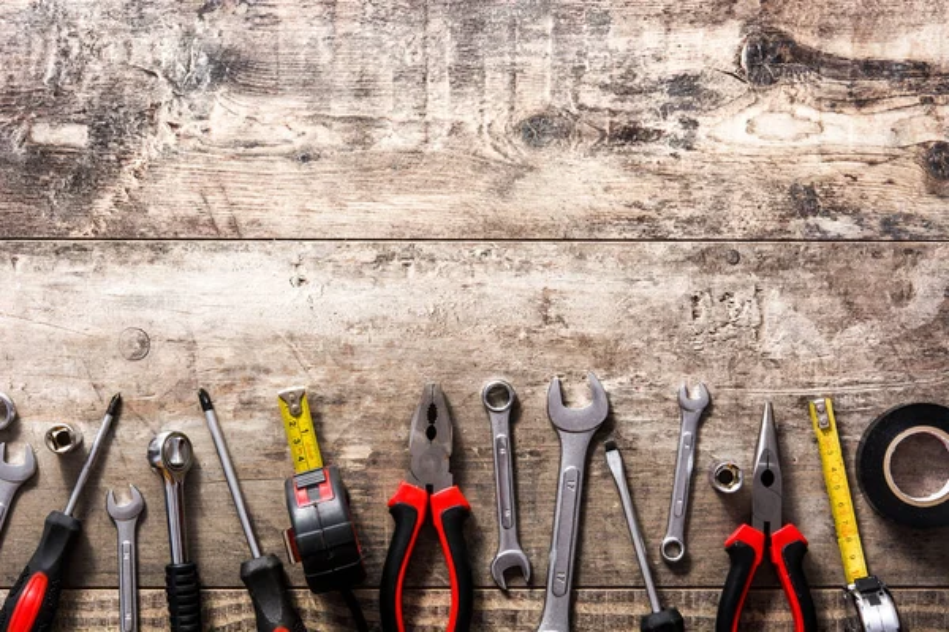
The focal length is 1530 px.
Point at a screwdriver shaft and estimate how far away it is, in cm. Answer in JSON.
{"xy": [631, 522], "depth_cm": 90.0}
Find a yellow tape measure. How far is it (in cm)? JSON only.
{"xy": [839, 490], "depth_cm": 90.0}
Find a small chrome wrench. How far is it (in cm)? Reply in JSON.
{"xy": [505, 482], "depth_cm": 90.5}
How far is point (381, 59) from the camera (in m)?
0.913
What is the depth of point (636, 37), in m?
0.912
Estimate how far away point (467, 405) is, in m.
0.916
